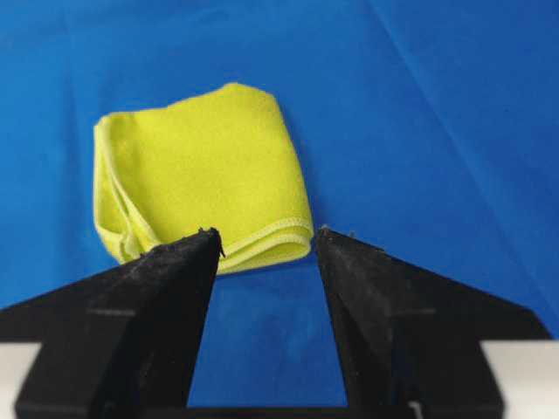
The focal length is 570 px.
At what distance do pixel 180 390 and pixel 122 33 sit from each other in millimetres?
489

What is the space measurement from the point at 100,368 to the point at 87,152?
398mm

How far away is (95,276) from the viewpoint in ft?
0.336

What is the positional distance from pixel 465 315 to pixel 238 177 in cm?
31.9

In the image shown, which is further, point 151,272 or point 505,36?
point 505,36

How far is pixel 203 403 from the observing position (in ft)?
1.050

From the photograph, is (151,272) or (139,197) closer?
(151,272)

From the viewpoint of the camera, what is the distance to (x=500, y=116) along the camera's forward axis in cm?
43.3

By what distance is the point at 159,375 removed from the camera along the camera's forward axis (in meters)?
0.117

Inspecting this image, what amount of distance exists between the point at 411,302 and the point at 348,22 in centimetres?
47.3

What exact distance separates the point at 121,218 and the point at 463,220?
227 millimetres

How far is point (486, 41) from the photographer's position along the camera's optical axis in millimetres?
490

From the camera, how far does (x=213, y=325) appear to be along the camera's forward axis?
0.350 meters

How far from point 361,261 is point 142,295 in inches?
1.89

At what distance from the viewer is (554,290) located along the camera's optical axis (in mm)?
341

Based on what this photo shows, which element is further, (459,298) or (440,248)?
(440,248)

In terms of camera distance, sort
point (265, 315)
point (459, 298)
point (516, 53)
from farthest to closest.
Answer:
point (516, 53) > point (265, 315) > point (459, 298)

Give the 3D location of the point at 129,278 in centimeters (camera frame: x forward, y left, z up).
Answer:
(10.2, 2.6, -1.1)

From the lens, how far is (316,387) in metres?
0.320

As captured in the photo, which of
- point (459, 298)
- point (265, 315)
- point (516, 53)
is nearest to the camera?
point (459, 298)

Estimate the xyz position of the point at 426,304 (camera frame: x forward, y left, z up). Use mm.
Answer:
(93, -25, -14)

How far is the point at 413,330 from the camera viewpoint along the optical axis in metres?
0.088

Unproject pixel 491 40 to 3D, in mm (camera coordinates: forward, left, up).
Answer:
(491, -186, 153)
